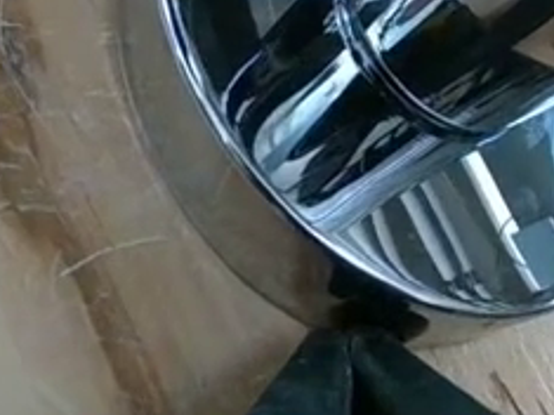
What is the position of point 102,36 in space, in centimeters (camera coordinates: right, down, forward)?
(-2.6, -2.5, 11.4)

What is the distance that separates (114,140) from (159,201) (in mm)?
11

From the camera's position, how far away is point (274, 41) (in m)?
0.104

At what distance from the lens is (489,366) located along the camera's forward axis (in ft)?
0.416

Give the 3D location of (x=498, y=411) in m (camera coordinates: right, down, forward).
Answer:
(0.037, 0.034, 0.125)

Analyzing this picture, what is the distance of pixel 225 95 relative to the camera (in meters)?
0.103

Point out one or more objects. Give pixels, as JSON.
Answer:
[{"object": "round mirror-like base disc", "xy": [241, 163]}]

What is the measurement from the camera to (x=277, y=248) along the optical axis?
105mm

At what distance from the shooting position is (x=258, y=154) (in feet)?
0.333

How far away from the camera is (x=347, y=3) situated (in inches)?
3.77

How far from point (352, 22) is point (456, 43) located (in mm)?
14

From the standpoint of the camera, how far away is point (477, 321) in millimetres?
111

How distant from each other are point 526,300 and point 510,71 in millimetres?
39

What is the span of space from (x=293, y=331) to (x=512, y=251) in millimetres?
35

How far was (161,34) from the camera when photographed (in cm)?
10.4
